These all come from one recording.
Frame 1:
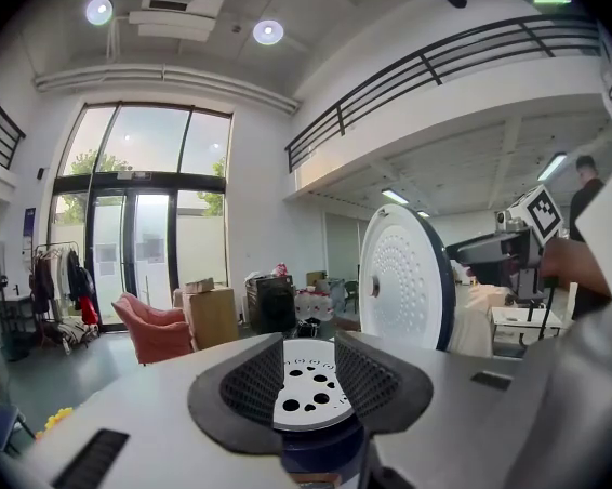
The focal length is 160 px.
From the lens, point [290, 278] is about 2.53 m away.
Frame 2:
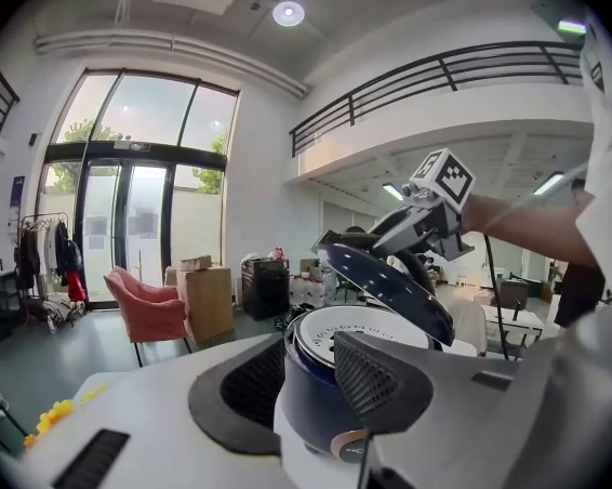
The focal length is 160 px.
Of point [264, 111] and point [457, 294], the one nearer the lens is point [264, 111].
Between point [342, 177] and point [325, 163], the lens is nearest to point [325, 163].
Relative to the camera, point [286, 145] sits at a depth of 3.51 m.
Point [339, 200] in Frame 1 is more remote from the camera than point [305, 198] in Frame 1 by 0.75 m.
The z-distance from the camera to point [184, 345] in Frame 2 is 1.43 m.
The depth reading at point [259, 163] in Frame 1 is 3.34 m.
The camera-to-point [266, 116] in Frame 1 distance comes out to 3.50 m.
